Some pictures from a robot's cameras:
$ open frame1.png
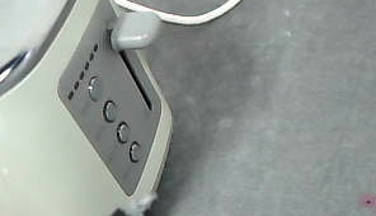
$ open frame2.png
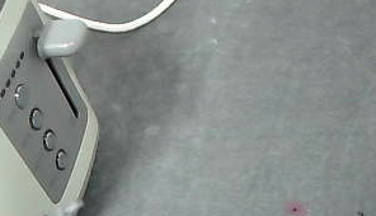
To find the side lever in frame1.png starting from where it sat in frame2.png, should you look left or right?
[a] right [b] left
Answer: [a]
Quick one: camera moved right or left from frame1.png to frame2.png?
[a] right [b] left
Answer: [a]
